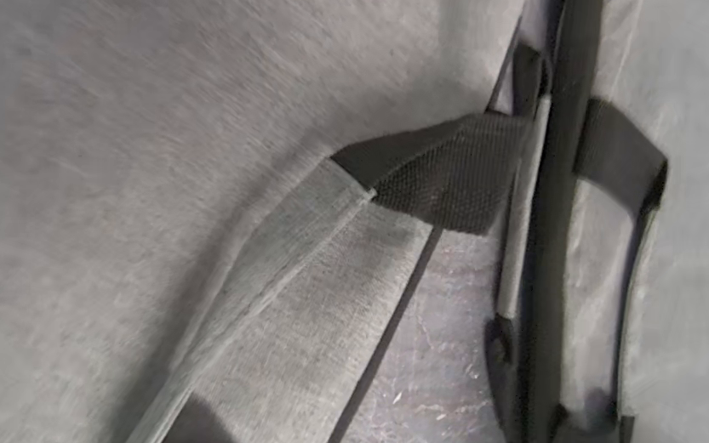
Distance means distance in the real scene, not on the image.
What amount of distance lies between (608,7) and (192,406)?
26.4 cm

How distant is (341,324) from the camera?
187 mm

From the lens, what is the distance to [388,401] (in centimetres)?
27.6

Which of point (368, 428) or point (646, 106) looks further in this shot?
point (646, 106)

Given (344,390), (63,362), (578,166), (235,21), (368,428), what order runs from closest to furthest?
(63,362) → (235,21) → (344,390) → (368,428) → (578,166)

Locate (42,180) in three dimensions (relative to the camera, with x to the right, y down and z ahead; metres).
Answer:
(-0.080, -0.010, 0.135)

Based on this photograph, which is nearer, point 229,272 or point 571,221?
point 229,272

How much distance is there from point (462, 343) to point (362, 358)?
11.9 centimetres

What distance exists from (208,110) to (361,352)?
90mm

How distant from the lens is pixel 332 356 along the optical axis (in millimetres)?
188

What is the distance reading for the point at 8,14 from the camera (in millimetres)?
126

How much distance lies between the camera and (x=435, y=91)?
0.218m

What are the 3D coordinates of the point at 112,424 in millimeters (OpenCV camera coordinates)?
(-68, 54, 153)

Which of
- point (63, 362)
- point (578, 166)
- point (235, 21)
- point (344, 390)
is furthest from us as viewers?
point (578, 166)

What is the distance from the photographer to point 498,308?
1.023 ft

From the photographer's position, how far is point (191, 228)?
16.4 centimetres

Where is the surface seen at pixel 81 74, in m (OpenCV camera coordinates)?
(-0.072, -0.036, 0.139)

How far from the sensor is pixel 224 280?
169mm

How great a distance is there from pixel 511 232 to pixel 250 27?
0.188 metres

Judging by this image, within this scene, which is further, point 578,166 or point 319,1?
point 578,166

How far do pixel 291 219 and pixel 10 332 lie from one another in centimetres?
8.2

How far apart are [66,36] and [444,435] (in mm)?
251

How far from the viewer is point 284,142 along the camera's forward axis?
0.601 feet
